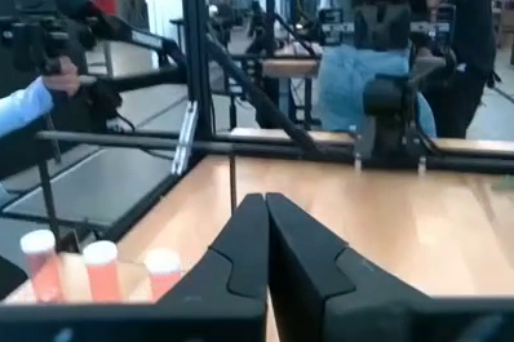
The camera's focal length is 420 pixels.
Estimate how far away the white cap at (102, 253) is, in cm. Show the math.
Actual size ≈ 2.8 cm
Opposite edges: (83, 253), (116, 253)
Size in the image = 116 − 83 = 33 px
Depth = focal length × actual size / size in the image = 420 × 2.8 / 33 = 35.6 cm
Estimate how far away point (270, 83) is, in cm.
219.9
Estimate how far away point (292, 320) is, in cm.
8.1
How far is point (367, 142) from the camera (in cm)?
77.9
